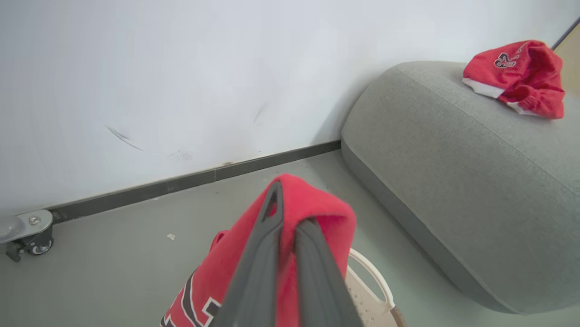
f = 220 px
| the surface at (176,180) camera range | 48.7 centimetres |
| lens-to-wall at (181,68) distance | 33.3 centimetres |
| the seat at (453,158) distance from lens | 40.3 centimetres |
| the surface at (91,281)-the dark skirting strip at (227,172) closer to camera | The surface at (91,281) |
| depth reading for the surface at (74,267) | 34.1 centimetres |
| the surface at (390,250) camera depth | 52.4 centimetres |
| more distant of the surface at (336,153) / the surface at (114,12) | The surface at (336,153) |
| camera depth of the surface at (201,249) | 41.7 centimetres |
